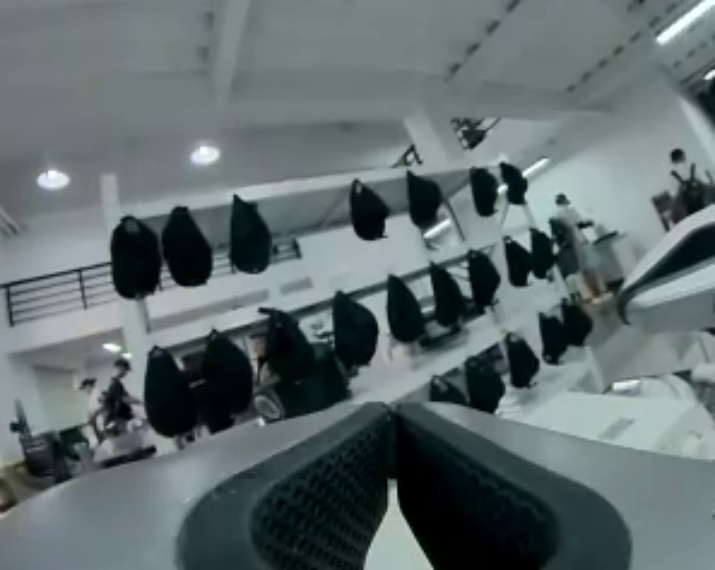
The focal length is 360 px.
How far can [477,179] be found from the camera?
1.77 m

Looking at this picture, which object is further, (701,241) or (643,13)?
(643,13)

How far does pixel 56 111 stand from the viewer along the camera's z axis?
59.25 inches

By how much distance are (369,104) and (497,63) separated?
108.3cm

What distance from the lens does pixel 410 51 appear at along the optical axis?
2252mm

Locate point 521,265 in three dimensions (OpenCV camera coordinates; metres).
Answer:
(0.828, -0.083, 1.743)

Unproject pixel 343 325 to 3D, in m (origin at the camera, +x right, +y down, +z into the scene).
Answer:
(-0.049, 0.140, 1.245)

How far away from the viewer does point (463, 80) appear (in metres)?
2.63

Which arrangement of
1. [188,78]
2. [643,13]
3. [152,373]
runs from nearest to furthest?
[152,373] → [188,78] → [643,13]

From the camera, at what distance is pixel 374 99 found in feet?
7.60

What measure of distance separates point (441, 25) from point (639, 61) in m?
2.69

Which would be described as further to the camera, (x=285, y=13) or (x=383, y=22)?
(x=383, y=22)

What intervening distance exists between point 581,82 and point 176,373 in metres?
4.83

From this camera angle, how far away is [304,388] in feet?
4.25

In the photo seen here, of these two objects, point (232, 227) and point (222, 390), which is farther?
point (232, 227)

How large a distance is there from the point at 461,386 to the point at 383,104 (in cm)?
192.2

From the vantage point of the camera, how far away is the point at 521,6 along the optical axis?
1.93 m

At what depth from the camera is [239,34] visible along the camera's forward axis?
1.44 m

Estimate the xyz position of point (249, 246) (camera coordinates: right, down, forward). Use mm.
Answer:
(-362, -123, 1190)

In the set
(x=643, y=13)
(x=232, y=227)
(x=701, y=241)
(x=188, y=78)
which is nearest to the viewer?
(x=701, y=241)

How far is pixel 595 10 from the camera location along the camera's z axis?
2.18 metres

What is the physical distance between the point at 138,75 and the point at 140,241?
1317 mm

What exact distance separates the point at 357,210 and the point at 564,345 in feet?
4.07
